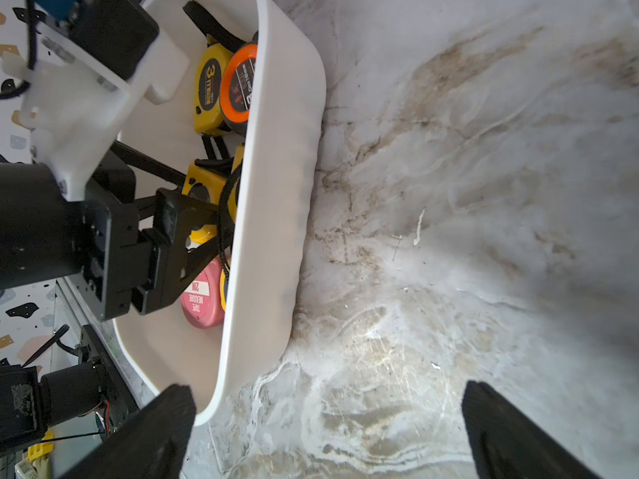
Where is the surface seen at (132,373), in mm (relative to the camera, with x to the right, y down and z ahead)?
(-244, 163, 390)

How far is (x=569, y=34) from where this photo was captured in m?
0.111

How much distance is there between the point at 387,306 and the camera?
0.163 meters

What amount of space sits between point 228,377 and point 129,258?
0.076 m

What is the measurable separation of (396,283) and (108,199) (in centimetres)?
15.0

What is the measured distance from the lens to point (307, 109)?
160mm

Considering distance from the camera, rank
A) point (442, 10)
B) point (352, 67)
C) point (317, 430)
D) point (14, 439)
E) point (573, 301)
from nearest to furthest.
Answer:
point (573, 301), point (442, 10), point (352, 67), point (317, 430), point (14, 439)

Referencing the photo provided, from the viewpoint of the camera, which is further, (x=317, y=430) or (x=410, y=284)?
(x=317, y=430)

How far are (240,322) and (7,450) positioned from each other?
0.408 metres

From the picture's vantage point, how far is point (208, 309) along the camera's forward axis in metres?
0.233

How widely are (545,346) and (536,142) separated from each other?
0.263ft

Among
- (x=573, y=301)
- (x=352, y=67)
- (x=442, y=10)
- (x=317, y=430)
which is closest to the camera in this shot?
(x=573, y=301)

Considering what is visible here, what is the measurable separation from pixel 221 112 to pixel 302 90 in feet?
0.263

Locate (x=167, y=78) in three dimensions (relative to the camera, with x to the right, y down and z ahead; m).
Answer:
(-0.077, -0.076, 0.147)

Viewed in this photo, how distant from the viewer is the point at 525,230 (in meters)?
0.122

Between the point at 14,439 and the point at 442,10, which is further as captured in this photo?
the point at 14,439

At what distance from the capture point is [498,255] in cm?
12.9

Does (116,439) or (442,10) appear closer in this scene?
(116,439)

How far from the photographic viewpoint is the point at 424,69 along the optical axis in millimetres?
147

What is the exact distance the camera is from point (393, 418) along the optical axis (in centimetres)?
16.2

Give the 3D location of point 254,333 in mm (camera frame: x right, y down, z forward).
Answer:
(-36, 49, 163)

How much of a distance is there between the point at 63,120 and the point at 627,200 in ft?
0.798

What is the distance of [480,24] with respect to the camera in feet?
0.427
